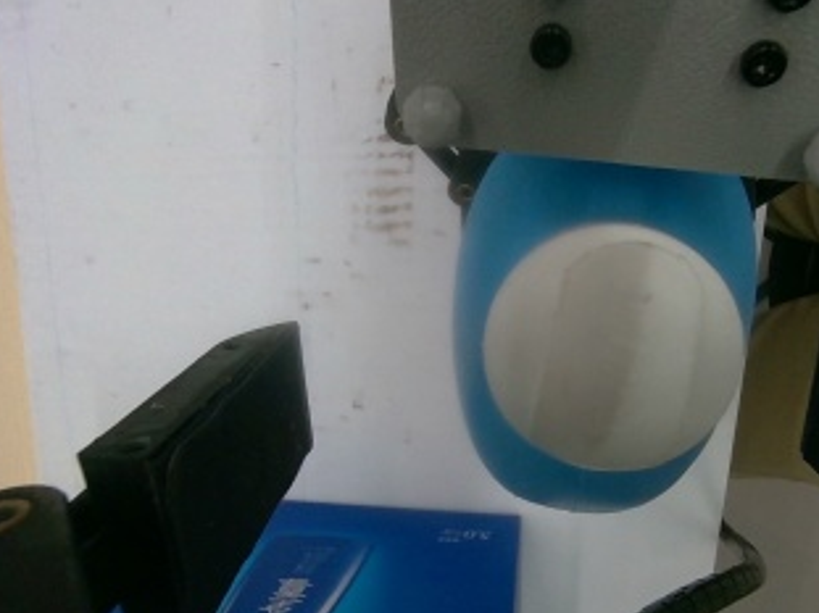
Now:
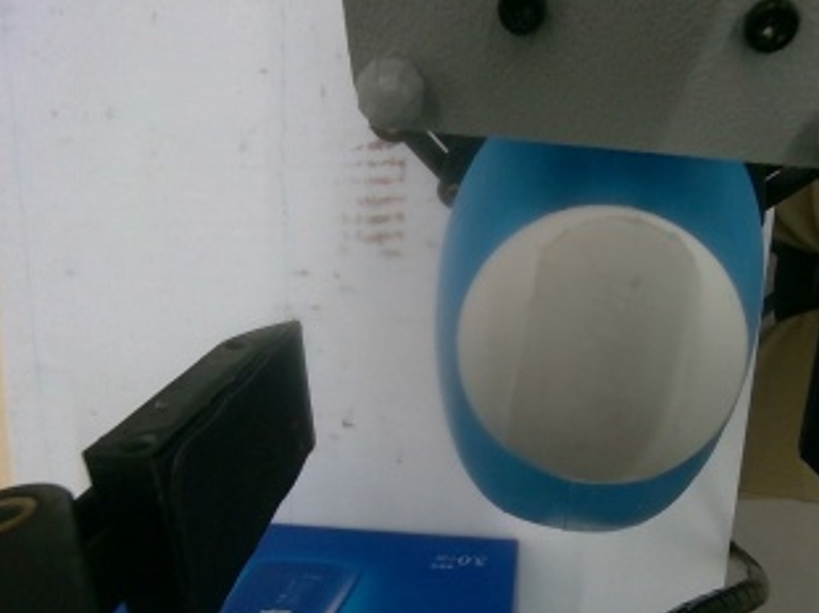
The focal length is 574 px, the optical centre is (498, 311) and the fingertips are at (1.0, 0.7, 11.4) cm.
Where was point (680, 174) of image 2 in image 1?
[685, 190]
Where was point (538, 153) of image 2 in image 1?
[555, 168]
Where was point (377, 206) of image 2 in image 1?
[386, 197]
